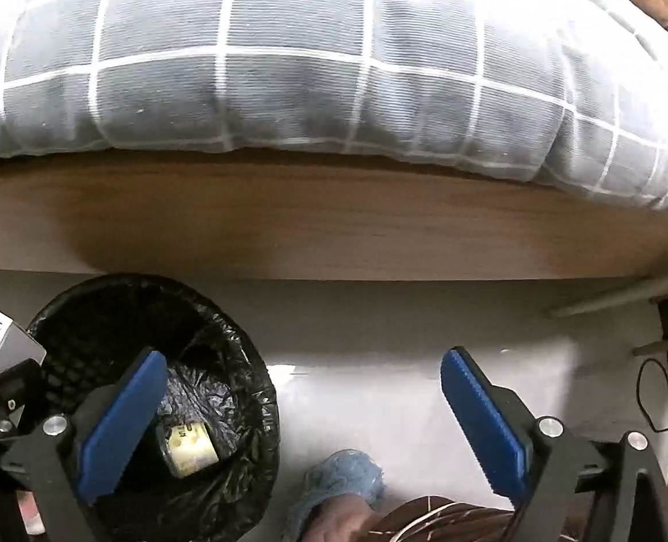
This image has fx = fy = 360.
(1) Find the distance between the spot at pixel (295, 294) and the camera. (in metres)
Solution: 0.581 metres from the camera.
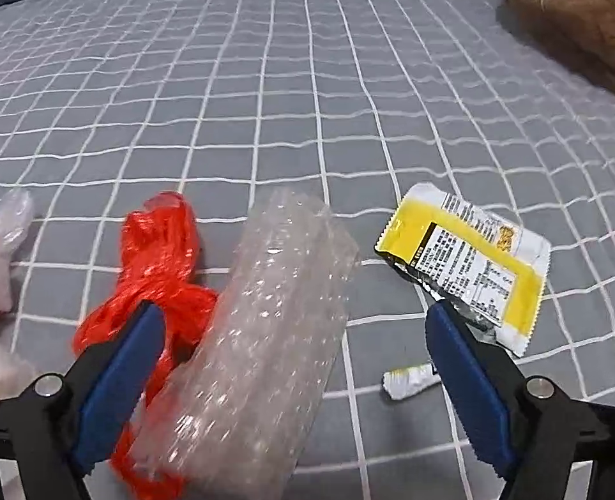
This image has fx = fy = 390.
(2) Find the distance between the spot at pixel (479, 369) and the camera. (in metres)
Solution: 0.084 metres from the camera.
